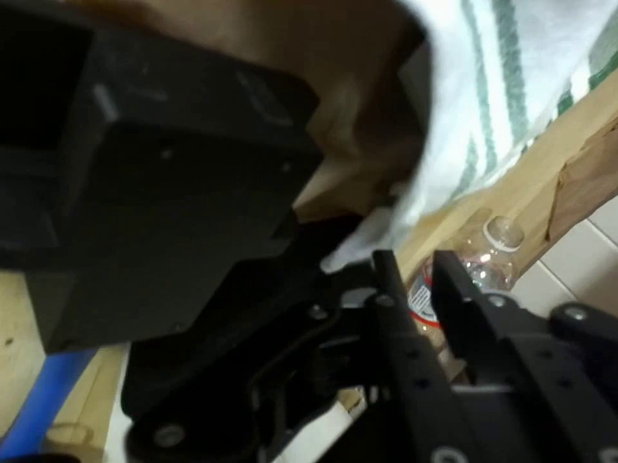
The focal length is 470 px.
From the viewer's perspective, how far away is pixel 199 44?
137 mm

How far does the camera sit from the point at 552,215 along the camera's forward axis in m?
0.457

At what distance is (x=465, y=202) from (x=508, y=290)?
0.095 meters

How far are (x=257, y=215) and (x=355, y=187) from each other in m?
0.087

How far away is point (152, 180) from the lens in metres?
0.105

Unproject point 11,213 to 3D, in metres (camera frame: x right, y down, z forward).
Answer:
(-0.064, -0.004, 0.105)

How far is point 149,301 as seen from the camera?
0.141m

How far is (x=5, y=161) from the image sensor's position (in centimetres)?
11.4

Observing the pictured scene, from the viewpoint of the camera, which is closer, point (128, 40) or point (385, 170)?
point (128, 40)

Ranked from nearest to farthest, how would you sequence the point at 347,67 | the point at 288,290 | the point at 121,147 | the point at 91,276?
the point at 121,147 → the point at 91,276 → the point at 347,67 → the point at 288,290

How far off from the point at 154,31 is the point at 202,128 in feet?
0.142

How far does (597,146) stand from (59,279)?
0.401 metres

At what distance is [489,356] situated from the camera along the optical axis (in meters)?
0.115

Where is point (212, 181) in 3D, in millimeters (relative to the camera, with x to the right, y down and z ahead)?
(-23, -12, 113)

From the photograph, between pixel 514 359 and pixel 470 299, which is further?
pixel 470 299

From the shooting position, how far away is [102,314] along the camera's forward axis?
5.35 inches

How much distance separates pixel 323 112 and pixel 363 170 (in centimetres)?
3.4

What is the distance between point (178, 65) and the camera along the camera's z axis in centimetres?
11.6

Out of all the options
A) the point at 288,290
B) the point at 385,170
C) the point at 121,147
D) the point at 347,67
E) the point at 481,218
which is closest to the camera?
the point at 121,147

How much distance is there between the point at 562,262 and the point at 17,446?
60.8cm

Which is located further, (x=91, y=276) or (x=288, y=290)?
(x=288, y=290)

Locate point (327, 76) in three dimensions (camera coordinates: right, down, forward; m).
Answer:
(0.007, -0.056, 0.169)

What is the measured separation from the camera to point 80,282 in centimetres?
12.0
